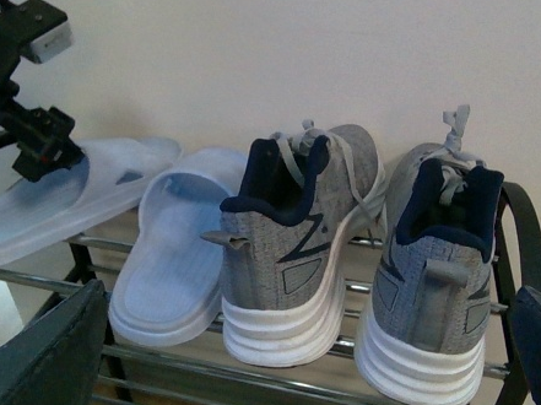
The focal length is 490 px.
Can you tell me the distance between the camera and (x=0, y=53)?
350mm

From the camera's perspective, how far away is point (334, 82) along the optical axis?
1.523ft

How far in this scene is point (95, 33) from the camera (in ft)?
1.601

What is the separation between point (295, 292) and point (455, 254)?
9.7 centimetres

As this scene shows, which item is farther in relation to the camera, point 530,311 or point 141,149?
point 141,149

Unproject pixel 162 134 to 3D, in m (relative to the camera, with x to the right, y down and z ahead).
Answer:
(-0.117, -0.074, 0.530)

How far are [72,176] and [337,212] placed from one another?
266 mm

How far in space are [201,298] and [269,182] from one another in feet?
0.349

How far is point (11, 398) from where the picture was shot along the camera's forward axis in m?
0.068

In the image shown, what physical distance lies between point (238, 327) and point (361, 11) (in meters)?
0.292

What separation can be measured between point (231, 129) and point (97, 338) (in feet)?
1.410

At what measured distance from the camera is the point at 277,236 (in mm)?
282

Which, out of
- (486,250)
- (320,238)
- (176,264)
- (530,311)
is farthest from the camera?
(176,264)

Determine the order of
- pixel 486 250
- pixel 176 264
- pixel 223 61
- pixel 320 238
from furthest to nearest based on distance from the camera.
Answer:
pixel 223 61
pixel 176 264
pixel 320 238
pixel 486 250

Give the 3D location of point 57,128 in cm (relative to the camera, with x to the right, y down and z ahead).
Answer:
(-18.4, -6.4, 41.7)

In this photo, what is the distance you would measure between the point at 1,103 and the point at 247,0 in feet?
0.743

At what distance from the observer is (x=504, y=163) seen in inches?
18.51

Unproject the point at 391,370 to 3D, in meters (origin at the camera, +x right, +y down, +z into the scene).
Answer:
(0.070, 0.097, 0.284)

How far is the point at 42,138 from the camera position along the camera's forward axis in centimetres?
39.9

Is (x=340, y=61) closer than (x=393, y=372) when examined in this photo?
No

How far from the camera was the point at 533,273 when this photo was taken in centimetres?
28.9

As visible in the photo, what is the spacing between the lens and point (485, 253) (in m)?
0.255

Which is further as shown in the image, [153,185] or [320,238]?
[153,185]
